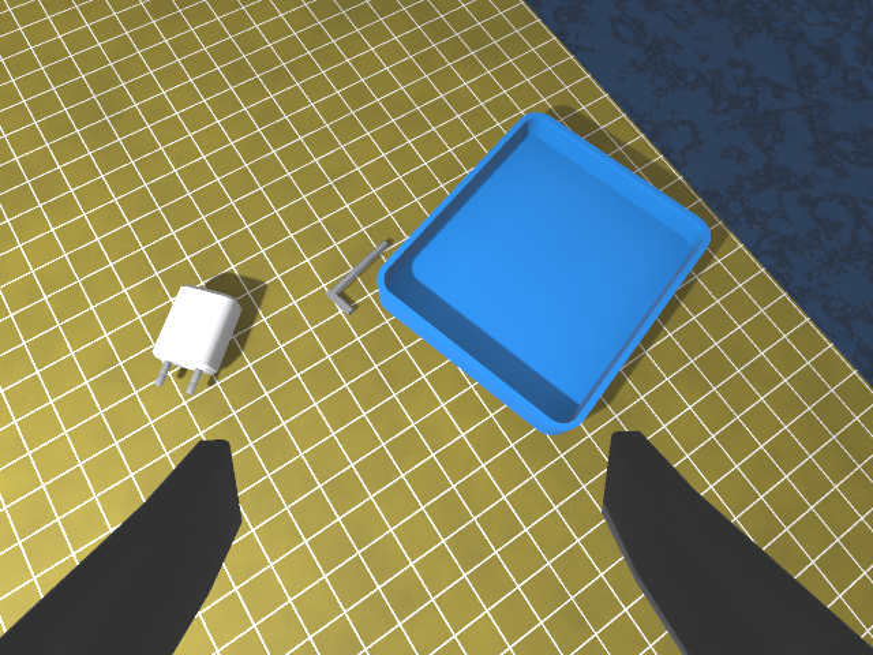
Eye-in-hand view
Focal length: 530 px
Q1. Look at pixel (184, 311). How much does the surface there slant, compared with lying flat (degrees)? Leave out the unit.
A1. 1

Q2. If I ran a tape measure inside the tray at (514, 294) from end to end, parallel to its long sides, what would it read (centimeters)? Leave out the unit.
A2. 16.7

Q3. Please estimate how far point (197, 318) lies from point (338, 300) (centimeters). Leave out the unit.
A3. 8.4

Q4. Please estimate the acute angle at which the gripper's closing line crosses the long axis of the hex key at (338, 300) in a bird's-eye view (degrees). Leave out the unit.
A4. 47

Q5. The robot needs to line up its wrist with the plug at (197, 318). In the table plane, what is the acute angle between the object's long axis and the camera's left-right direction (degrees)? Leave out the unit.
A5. 76

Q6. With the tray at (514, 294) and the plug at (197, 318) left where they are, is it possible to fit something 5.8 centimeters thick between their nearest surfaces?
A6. yes

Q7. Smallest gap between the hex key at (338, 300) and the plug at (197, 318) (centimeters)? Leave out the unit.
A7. 5.2

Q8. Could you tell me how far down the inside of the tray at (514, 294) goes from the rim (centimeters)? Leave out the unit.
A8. 2.0

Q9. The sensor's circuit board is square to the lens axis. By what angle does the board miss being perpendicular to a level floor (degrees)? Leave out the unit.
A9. 72

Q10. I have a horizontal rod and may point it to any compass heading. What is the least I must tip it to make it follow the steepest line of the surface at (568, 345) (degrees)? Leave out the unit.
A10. 0

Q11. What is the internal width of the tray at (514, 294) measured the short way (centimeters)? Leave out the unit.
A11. 14.3

